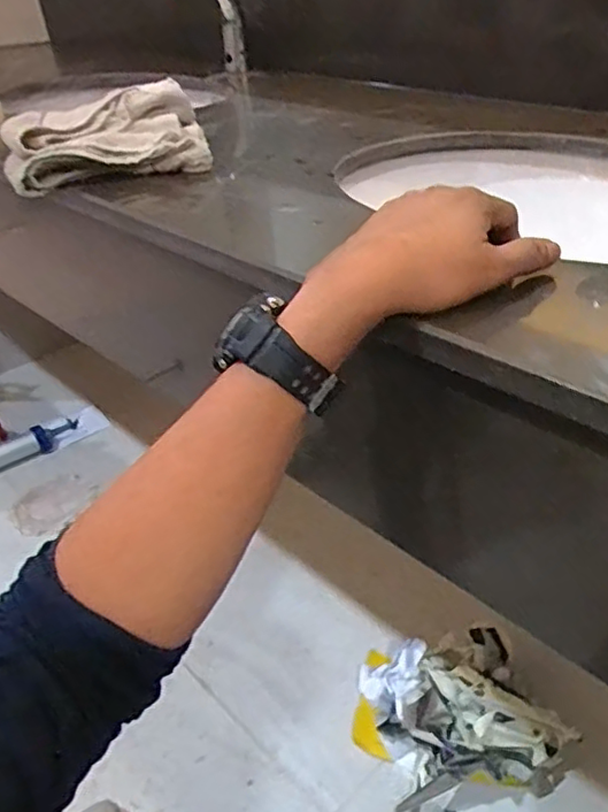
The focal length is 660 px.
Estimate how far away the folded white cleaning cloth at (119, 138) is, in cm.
64.6
